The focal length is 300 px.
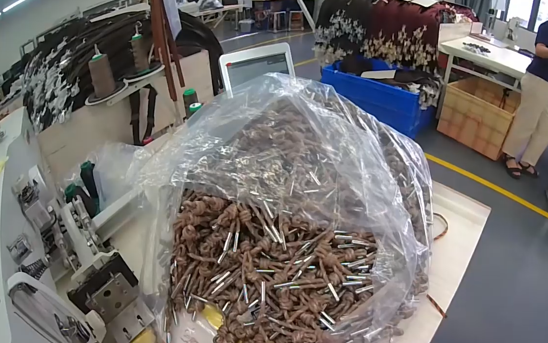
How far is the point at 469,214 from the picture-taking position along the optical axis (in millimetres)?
455

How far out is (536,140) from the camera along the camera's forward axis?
68.81 inches

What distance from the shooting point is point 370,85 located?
7.156 feet

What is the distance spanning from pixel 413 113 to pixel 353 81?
565mm

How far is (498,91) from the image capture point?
2.54m

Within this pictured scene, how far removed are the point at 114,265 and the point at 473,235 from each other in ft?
1.86

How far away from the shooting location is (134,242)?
0.48 meters

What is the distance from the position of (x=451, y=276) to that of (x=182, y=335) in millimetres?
405

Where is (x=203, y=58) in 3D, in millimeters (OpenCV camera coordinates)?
(-283, -428, 1063)

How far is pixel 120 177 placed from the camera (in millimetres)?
586

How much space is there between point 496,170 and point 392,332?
100.18 inches

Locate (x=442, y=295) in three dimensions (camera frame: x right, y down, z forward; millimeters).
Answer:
(238, 177, 355)

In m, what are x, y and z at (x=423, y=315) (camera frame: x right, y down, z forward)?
(0.190, 0.189, 0.324)

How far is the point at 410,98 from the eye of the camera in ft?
6.64

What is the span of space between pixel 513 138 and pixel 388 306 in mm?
2458

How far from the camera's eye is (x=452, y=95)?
7.221ft

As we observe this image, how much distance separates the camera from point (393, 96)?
2.15 meters
